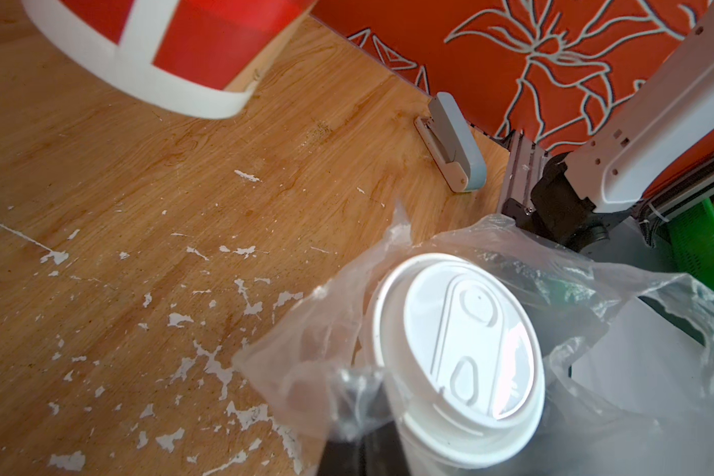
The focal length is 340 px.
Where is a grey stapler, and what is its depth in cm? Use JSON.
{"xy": [453, 142], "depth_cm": 51.0}
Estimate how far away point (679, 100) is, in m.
0.291
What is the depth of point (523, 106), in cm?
67.1
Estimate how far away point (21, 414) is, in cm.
21.7
